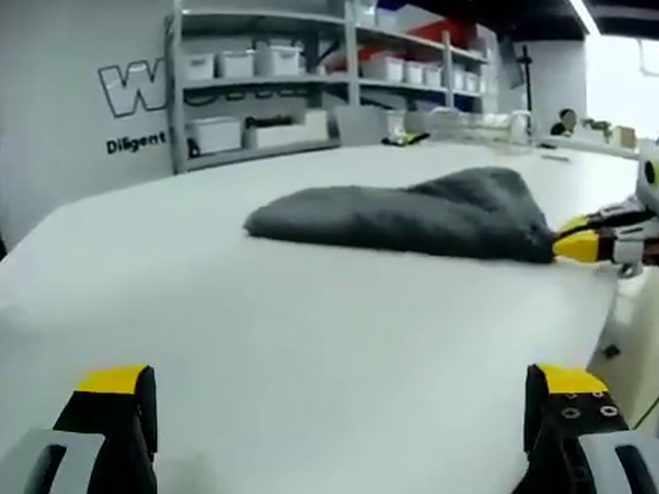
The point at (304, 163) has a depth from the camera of 0.99 metres.
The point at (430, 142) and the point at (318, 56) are 2.19 metres apart.
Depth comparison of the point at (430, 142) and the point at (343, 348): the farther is the point at (430, 142).
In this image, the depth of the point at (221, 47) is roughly 2.38 metres.
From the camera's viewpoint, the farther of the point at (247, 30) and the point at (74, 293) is the point at (247, 30).
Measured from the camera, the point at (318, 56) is 2.95 metres away.
